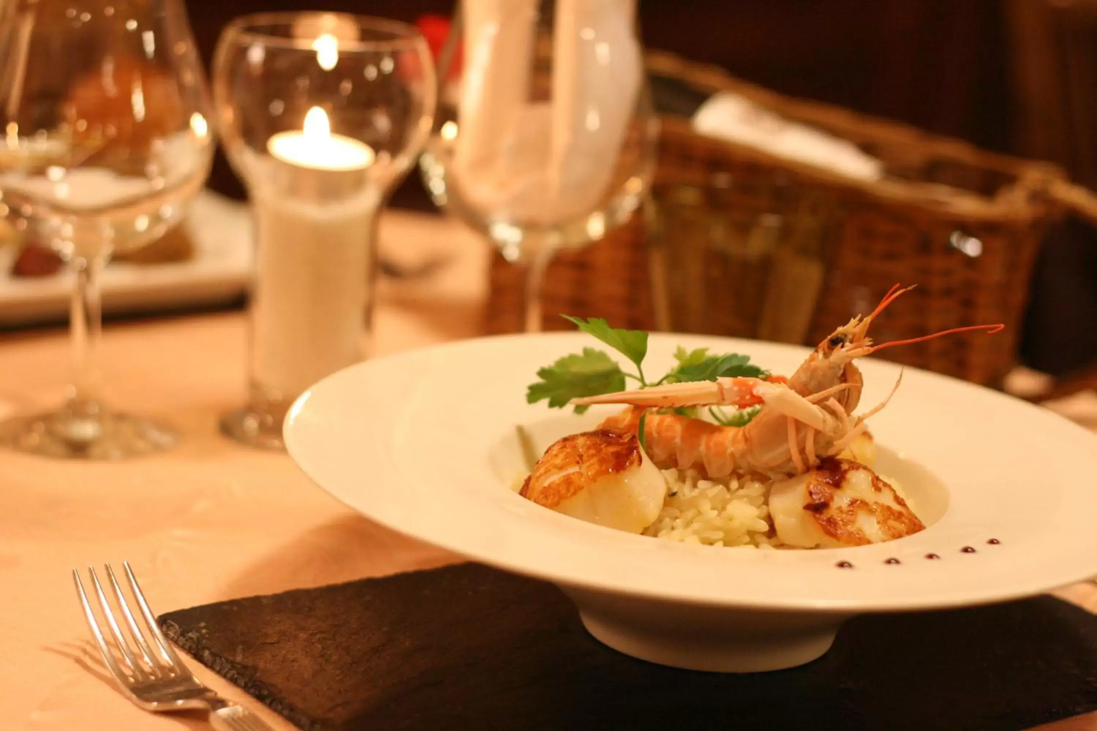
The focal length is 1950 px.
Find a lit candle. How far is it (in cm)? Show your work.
Pixel: (310, 258)
Edge pixels: (280, 417), (321, 109)
Span in pixels = √((321 − 280)² + (417 − 109)²) = 311 px
Real span ≈ 13.0 cm
Depth = focal length × real span ÷ span in pixels = 1950 × 13.0 ÷ 311 = 81.5 cm
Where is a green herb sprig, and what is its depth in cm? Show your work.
Pixel: (635, 350)
Edge pixels: (539, 369), (767, 376)
Span in pixels = √((767 − 539)² + (376 − 369)²) = 228 px
Real span ≈ 7.6 cm
Depth = focal length × real span ÷ span in pixels = 1950 × 7.6 ÷ 228 = 65.0 cm
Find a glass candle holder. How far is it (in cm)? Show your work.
Pixel: (316, 186)
Edge pixels: (280, 446), (336, 15)
Span in pixels = √((336 − 280)² + (446 − 15)²) = 435 px
Real span ≈ 18.0 cm
Depth = focal length × real span ÷ span in pixels = 1950 × 18.0 ÷ 435 = 80.7 cm
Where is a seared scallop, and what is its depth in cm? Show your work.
Pixel: (839, 507)
Edge pixels: (769, 504), (913, 511)
Span in pixels = √((913 − 769)² + (511 − 504)²) = 144 px
Real span ≈ 4.4 cm
Depth = focal length × real span ÷ span in pixels = 1950 × 4.4 ÷ 144 = 59.6 cm
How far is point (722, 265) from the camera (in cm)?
91.7
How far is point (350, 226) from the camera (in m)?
0.81
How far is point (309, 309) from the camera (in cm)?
81.3
